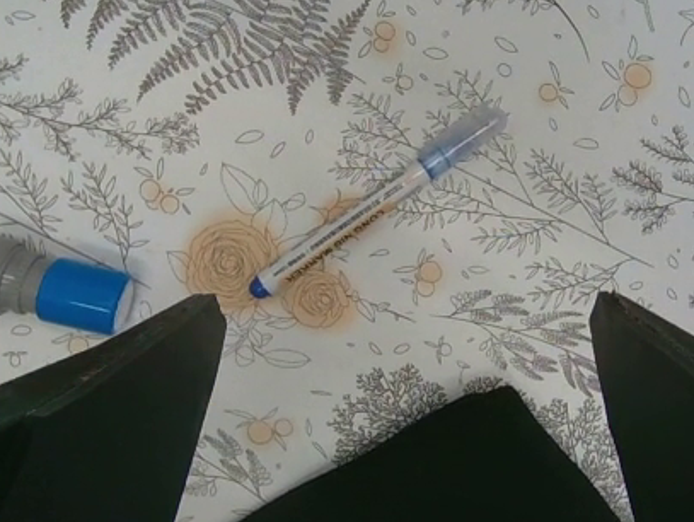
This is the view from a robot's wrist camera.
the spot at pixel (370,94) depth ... 29 centimetres
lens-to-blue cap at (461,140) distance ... 29 centimetres
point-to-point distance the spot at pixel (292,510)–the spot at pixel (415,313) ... 11 centimetres
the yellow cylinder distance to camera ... not in the image
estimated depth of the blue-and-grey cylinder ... 28 centimetres
